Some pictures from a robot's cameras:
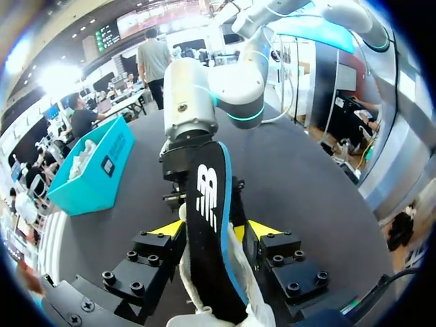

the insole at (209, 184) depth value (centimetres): 12.4
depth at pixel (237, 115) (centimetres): 29.8
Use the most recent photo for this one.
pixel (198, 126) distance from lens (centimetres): 22.0
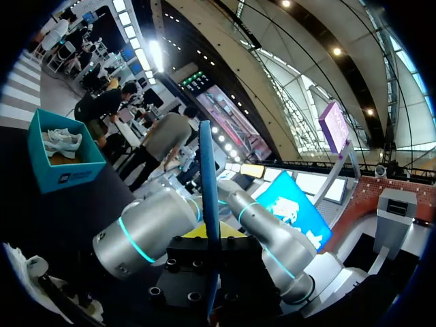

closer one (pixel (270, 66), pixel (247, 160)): pixel (270, 66)
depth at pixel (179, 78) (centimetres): 564.2
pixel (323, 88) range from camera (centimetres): 309.8
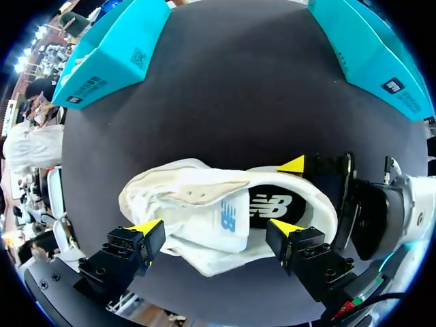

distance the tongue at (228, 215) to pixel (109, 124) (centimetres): 33.3
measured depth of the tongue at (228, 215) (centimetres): 11.6
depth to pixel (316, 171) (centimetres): 13.6
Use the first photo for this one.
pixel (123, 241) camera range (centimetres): 25.2
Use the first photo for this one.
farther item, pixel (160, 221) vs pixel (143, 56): pixel (143, 56)
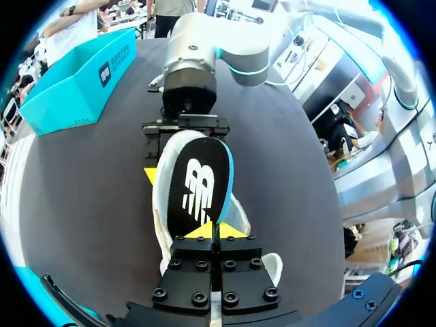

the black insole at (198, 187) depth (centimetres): 12.3
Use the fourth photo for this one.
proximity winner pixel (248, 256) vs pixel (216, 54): pixel (248, 256)
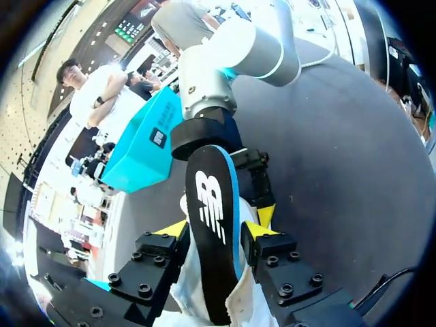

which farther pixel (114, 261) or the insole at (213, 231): pixel (114, 261)
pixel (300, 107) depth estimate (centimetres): 24.9
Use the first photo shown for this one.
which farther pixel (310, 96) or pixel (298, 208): pixel (310, 96)
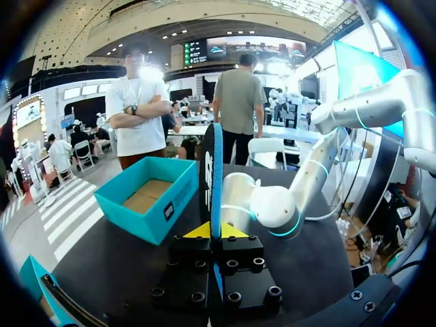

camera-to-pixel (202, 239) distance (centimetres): 8.6
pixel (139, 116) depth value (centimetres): 81.6
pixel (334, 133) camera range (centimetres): 35.7
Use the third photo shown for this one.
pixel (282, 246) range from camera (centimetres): 7.7
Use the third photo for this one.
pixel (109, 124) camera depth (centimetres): 26.3
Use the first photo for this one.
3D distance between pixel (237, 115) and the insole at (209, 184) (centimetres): 22.0
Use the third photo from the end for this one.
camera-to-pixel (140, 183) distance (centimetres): 21.7
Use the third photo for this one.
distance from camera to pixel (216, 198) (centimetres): 10.5
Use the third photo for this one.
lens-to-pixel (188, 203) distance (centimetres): 10.8
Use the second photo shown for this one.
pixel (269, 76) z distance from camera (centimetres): 480.4
